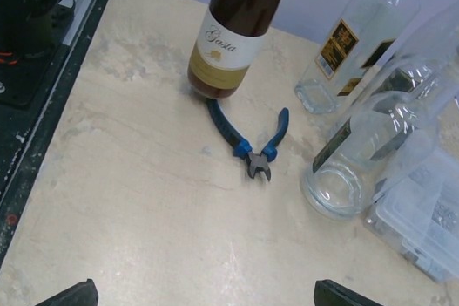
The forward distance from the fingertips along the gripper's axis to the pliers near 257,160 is 302 millimetres.
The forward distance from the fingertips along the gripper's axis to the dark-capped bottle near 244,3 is 341 millimetres.
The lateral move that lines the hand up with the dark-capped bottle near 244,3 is 41 millimetres right.
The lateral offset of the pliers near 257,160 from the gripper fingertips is 64 millimetres right.
